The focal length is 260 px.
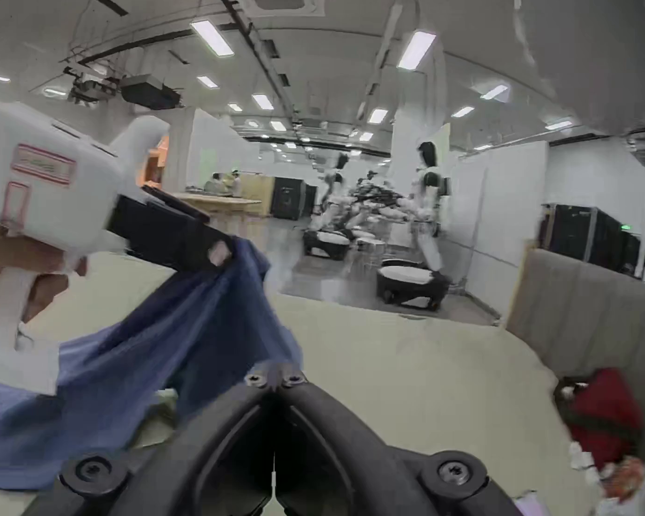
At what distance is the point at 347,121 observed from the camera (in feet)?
27.728

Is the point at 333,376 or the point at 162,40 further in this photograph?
the point at 162,40

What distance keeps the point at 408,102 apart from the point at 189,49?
251.70 inches

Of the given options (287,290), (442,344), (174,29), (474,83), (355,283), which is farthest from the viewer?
(474,83)

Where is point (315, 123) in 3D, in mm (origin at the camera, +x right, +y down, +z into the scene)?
(-98, -4716, 8513)

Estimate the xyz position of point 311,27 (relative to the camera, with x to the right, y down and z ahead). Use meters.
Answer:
(0.015, -5.582, 4.803)

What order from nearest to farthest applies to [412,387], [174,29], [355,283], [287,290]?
[412,387] < [287,290] < [355,283] < [174,29]

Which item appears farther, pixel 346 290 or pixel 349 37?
pixel 349 37

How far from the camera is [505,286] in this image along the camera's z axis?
2307 millimetres

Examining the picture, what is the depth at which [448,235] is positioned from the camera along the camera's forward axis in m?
3.705

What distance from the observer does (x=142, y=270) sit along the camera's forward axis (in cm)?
92.4

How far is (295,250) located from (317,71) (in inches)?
248.36

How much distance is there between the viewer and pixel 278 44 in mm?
5656

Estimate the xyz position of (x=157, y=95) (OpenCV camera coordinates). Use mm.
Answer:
(-4077, -4264, 5008)

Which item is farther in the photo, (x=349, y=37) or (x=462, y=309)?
(x=349, y=37)

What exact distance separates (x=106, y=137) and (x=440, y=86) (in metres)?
9.021

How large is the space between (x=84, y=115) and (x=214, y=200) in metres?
7.333

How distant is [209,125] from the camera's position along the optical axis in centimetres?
658.3

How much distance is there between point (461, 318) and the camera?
7.553ft

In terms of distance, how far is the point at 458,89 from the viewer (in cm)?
601.3

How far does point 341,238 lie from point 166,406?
11.514 ft

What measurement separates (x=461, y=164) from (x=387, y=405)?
3.884 metres

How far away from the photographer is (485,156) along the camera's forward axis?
2.791 metres
